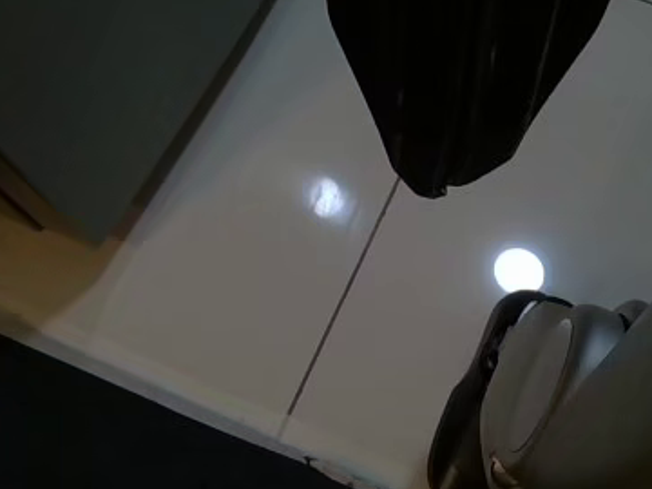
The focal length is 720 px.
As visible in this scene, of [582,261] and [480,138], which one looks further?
[582,261]

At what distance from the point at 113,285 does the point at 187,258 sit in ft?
0.24

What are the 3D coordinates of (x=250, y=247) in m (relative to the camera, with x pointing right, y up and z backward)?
(-0.071, -0.003, -0.700)

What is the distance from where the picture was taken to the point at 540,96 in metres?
0.09

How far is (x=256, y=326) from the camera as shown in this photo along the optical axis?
672 mm

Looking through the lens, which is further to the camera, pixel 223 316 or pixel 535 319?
pixel 223 316

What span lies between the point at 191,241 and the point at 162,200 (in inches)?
2.09

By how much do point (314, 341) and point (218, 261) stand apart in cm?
12.1

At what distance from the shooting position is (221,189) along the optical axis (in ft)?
2.37

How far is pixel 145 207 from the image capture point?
2.356 ft

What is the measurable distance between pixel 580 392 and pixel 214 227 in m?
0.51

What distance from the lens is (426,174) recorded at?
0.325 ft

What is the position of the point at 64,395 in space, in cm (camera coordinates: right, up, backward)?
(-23.3, -13.6, -65.5)

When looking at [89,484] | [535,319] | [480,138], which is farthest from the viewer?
[89,484]

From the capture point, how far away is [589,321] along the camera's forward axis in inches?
11.27

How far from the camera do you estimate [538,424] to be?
27.0 cm

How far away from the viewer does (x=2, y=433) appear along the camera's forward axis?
2.128 feet

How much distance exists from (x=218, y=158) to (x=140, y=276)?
0.458 ft

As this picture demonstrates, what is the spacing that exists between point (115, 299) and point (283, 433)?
0.20m

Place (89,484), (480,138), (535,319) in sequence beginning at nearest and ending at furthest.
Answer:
(480,138) → (535,319) → (89,484)

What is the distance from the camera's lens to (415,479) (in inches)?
24.15

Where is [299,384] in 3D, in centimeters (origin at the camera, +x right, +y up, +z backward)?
(-2.3, -12.8, -65.3)
